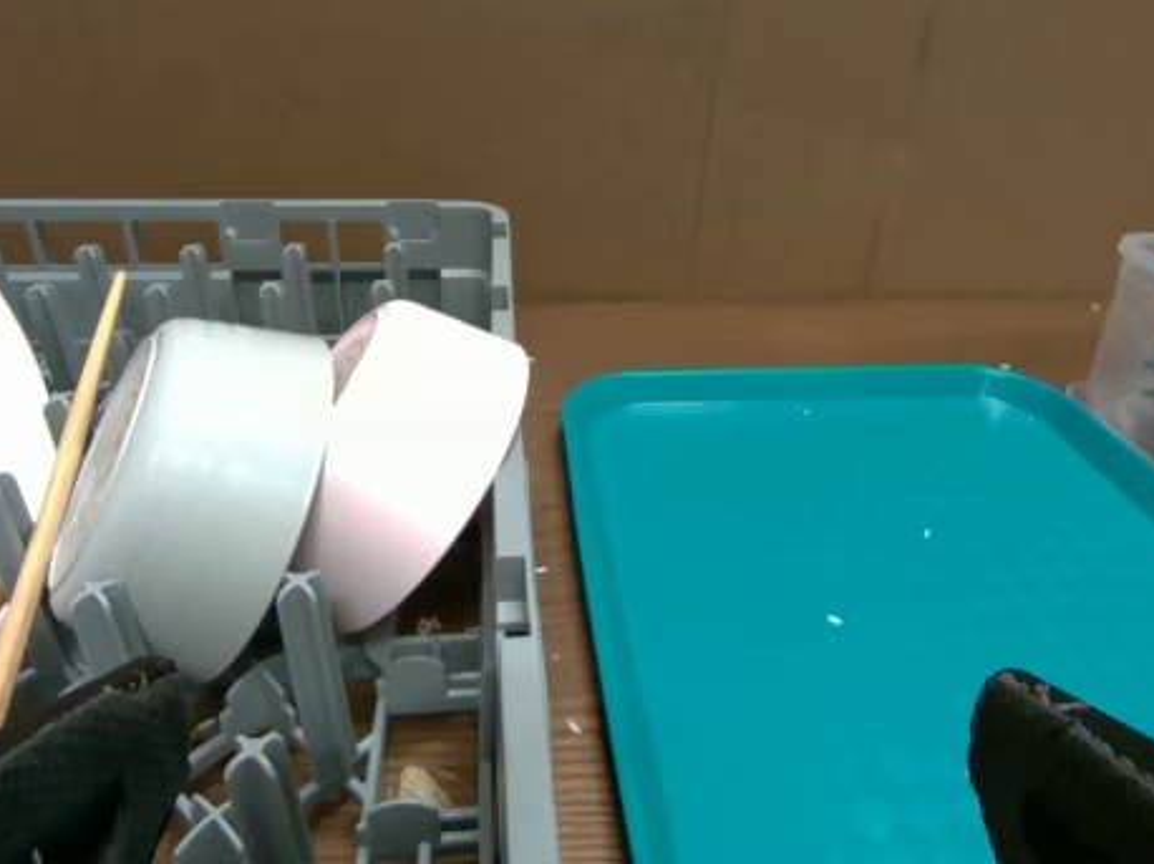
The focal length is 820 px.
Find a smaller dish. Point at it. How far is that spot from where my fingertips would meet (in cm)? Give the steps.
Where the fingertips would meet: at (576, 702), depth ~ 9.5 cm
Smaller dish: at (197, 477), depth ~ 22.0 cm
Forward = object depth - fingertip depth = 22.0 - 9.5 = 12.5 cm
Right of the fingertips ~ -10.3 cm
Down from the fingertips ~ -1.6 cm
Distance = sqrt(forward**2 + right**2 + down**2) = sqrt(12.5**2 + (-10.3)**2 + (-1.6)**2) = 16.3 cm
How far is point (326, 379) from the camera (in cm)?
24.6
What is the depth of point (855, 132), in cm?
58.1
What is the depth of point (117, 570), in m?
0.217
